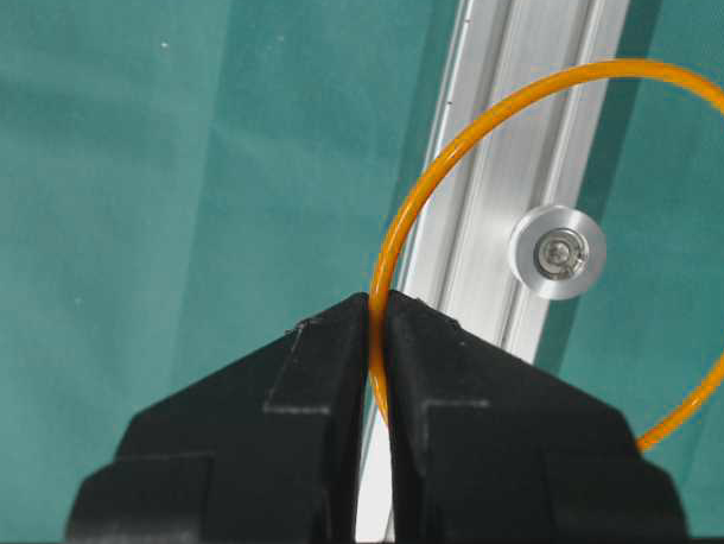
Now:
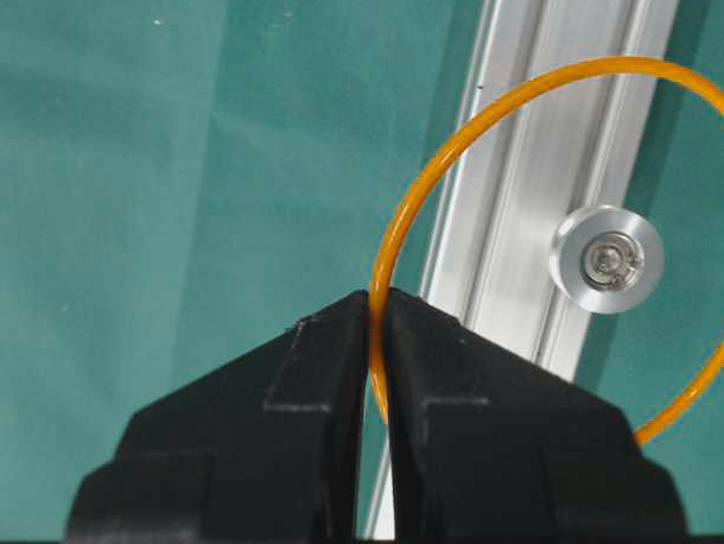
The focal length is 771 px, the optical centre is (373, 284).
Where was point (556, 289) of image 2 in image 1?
[517, 281]
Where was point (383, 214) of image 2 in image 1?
[365, 215]
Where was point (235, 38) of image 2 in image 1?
[233, 59]
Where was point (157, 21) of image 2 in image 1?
[164, 44]
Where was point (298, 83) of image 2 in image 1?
[289, 99]
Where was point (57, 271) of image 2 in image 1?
[71, 267]
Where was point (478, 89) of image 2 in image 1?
[448, 104]
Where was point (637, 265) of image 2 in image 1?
[584, 257]
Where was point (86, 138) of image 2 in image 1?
[98, 147]
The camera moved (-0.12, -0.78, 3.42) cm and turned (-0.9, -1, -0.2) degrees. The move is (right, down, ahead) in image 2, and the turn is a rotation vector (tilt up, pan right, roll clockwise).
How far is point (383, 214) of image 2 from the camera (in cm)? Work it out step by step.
Same point in image 1: (365, 215)
Lens distortion: small
With the camera's turn undone = (365, 215) rotated by (0.9, 1, 0.2) degrees = (379, 203)
Shift in y = 203 - 214 = -11 px
Pixels from centre = 203 - 284 = -81 px
Depth = (focal length * move down - pixels from centre * move ahead) / shift = (771 * (-0.78) - (-81) * 3.42) / (-11) = (-601.38 - (-277.02)) / (-11) = -324.36 / (-11) = 29.5 cm
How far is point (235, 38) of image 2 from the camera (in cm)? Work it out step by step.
Same point in image 1: (233, 59)
Lens distortion: small
With the camera's turn undone = (233, 59) rotated by (0.9, 1, 0.2) degrees = (247, 46)
Shift in x = 247 - 235 = 12 px
Pixels from centre = 247 - 373 = -126 px
Depth = (focal length * move right - pixels from centre * move ahead) / shift = (771 * (-0.12) - (-126) * 3.42) / 12 = (-92.52 - (-430.92)) / 12 = 338.4 / 12 = 28.2 cm
